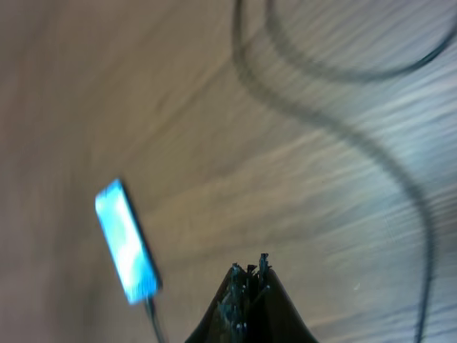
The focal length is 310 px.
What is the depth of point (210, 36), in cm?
34.0
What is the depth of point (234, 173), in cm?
33.3
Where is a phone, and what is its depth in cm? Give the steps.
Location: (137, 271)
Edges: (105, 189), (146, 297)
Size in pixels = sqrt((146 - 105)^2 + (297 - 189)^2) = 116 px
True size ≈ 16.3 cm
Depth = focal length * true size / size in pixels = 310 * 16.3 / 116 = 43.6 cm
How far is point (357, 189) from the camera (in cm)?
26.6
